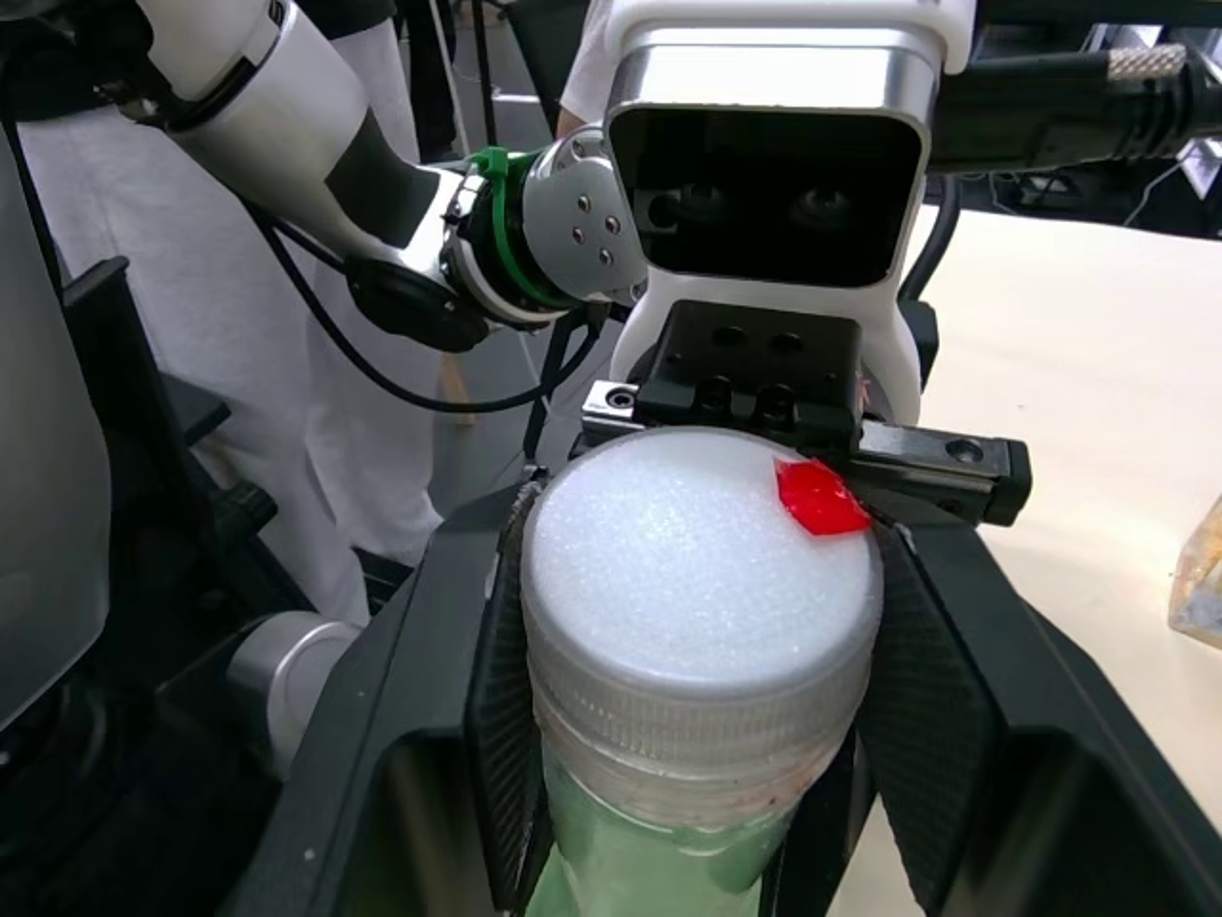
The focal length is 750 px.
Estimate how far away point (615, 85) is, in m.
0.093
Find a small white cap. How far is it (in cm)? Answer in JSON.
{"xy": [701, 631], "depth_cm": 6.9}
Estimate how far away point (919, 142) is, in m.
0.083
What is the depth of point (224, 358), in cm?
70.8
